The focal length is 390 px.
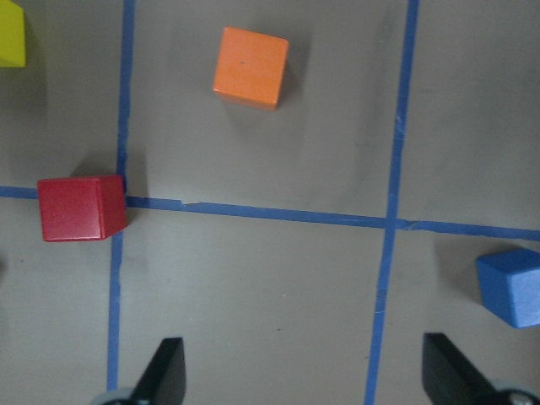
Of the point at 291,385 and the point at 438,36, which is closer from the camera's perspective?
the point at 438,36

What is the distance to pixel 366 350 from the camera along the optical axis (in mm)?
367

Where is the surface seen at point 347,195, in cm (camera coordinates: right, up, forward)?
(6.7, 0.6, 35.0)

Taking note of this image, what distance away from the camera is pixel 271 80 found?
0.978ft

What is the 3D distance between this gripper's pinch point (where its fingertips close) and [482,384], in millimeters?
69

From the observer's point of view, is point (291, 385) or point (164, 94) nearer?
point (164, 94)

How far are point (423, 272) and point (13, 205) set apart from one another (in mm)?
373

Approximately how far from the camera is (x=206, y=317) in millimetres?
361

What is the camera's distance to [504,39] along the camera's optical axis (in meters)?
0.337

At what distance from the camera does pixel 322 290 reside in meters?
0.360

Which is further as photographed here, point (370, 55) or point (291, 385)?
point (291, 385)

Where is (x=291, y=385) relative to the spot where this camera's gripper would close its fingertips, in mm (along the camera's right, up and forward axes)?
(7, -115, 210)

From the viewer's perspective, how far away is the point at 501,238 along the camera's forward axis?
1.172 feet

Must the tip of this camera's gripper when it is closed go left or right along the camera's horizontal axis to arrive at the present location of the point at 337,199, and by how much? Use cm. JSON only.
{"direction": "right", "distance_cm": 4.7}

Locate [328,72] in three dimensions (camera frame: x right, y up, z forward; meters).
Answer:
(0.049, 0.111, 0.337)

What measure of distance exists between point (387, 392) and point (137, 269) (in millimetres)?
262

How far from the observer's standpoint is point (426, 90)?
341 millimetres

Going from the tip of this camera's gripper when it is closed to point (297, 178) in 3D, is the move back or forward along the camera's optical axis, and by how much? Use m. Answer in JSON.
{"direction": "forward", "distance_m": 0.187}

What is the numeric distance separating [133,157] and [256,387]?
0.241 m

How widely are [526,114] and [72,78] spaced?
395 mm

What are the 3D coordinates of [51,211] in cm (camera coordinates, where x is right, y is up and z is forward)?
(-16.6, -0.7, 29.6)

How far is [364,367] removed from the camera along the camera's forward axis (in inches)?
14.54

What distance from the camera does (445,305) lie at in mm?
364

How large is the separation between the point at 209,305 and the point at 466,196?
0.252 meters

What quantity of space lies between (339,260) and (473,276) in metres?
0.125
